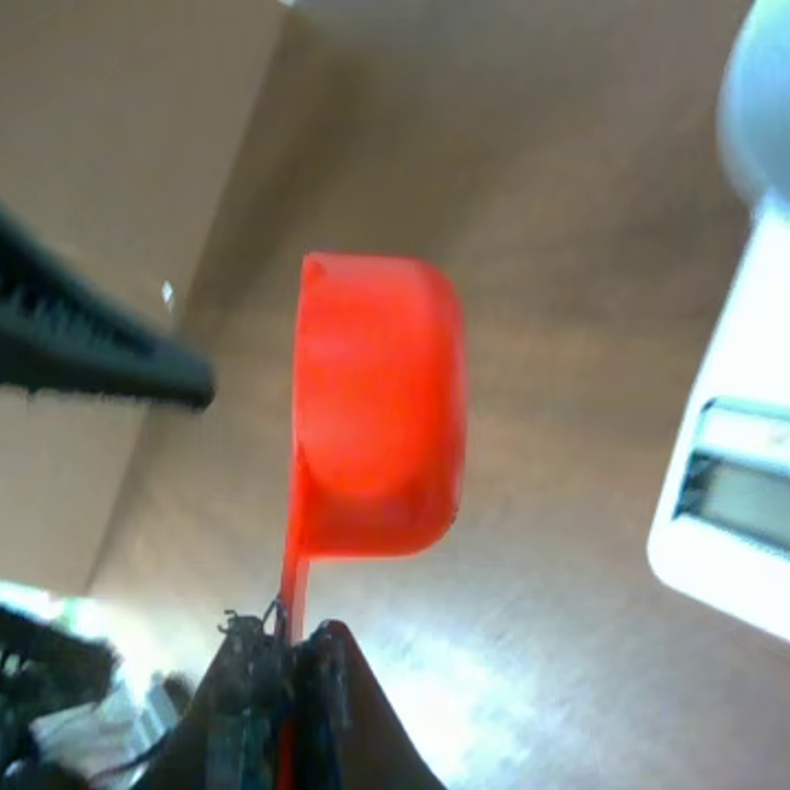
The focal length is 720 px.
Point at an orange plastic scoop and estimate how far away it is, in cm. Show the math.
Location: (380, 343)
Opposite edges: (293, 447), (462, 456)
Apparent size = sqrt((462 - 293)**2 + (456 - 447)**2) = 169 px
Real size ~ 2.3 cm
Depth = focal length * real size / apparent size = 720 * 2.3 / 169 = 9.8 cm
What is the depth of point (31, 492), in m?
0.872
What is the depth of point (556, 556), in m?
0.297
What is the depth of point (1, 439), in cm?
85.1
